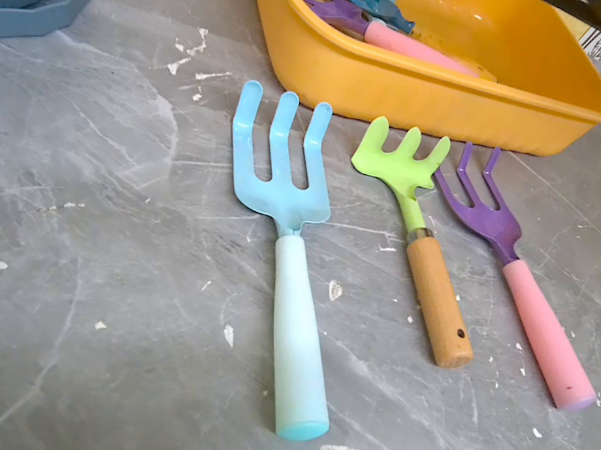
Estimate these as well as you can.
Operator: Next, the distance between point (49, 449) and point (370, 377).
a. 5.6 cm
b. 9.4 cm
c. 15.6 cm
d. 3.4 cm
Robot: c
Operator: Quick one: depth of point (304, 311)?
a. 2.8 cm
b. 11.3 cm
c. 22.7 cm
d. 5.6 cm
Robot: c
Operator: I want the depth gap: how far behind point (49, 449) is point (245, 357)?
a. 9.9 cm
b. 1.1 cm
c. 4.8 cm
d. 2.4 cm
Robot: c
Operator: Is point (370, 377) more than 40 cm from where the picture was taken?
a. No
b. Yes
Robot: a
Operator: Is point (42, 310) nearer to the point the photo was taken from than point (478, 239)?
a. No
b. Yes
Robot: b
